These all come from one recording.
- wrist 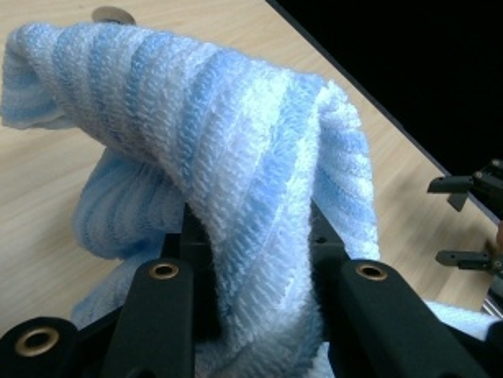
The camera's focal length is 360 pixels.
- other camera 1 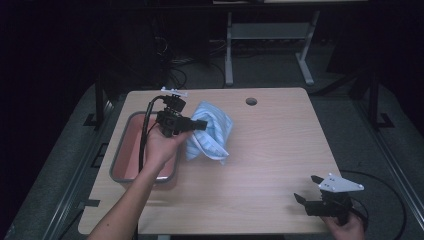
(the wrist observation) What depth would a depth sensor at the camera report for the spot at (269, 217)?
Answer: 3.0 inches
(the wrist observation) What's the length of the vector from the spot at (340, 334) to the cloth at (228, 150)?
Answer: 1.8 inches
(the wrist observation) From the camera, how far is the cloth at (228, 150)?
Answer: 3.1 inches
